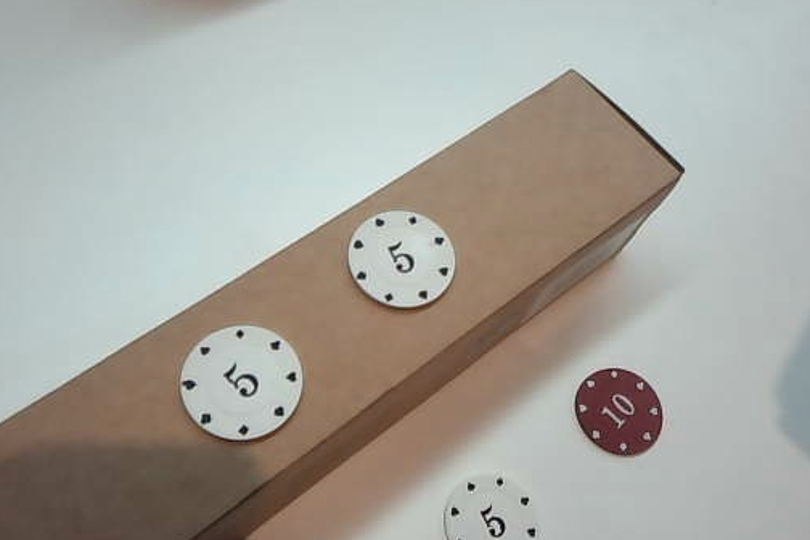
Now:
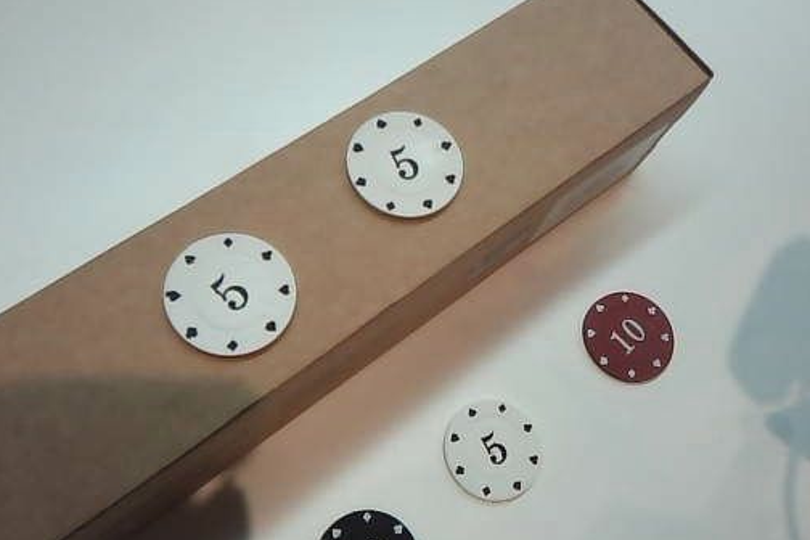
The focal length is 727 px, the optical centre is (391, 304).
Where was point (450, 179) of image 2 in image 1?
[444, 271]
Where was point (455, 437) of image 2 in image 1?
[455, 511]
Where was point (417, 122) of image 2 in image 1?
[412, 220]
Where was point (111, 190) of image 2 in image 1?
[131, 281]
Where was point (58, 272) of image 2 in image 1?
[81, 359]
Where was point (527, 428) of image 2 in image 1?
[525, 501]
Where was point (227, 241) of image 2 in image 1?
[239, 333]
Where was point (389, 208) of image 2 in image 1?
[388, 299]
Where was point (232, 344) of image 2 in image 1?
[243, 429]
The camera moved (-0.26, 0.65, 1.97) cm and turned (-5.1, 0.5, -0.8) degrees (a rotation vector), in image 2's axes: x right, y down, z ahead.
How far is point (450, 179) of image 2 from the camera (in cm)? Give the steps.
In image 1: (444, 271)
Lens distortion: small
Without the rotation = (444, 271) rotated by (5.1, -0.5, 0.8) degrees = (439, 206)
Shift in y = 206 - 179 = 27 px
Pixels from centre = 206 - 304 = -98 px
Depth = (focal length * move down - pixels from centre * move ahead) / shift = (727 * 0.65 - (-98) * 1.97) / 27 = (472.55 - (-193.06)) / 27 = 665.61 / 27 = 24.7 cm
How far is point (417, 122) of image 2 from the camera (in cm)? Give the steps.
In image 1: (412, 220)
Lens distortion: small
Without the rotation = (412, 220) rotated by (5.1, -0.5, 0.8) degrees = (408, 154)
Shift in y = 154 - 122 = 32 px
Pixels from centre = 154 - 304 = -150 px
Depth = (focal length * move down - pixels from centre * move ahead) / shift = (727 * 0.65 - (-150) * 1.97) / 32 = (472.55 - (-295.5)) / 32 = 768.05 / 32 = 24.0 cm
